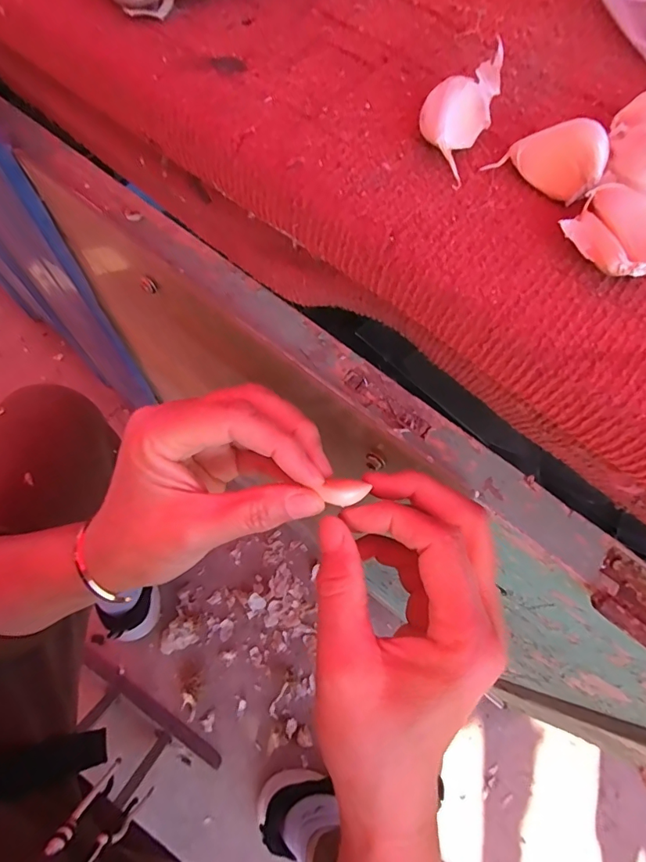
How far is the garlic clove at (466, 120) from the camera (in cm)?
16.1
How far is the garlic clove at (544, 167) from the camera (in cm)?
15.9
